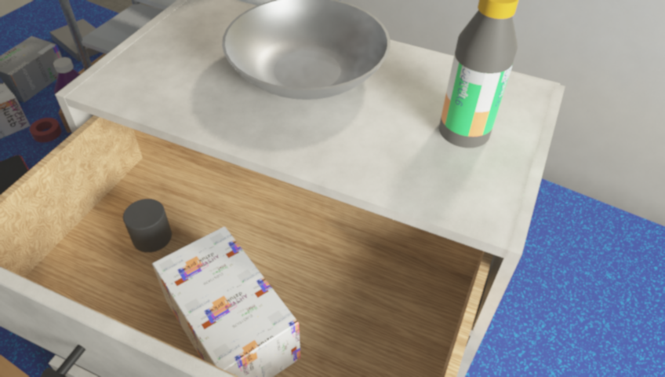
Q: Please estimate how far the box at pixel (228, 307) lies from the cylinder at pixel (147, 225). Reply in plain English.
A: Straight line: 15.2cm.
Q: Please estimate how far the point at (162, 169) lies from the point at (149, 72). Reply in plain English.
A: Straight line: 13.3cm.
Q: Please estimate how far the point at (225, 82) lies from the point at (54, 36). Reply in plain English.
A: Straight line: 97.6cm.
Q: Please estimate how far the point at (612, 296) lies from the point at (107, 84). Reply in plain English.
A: Straight line: 81.7cm.
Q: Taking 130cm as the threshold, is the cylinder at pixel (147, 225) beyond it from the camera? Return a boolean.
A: False
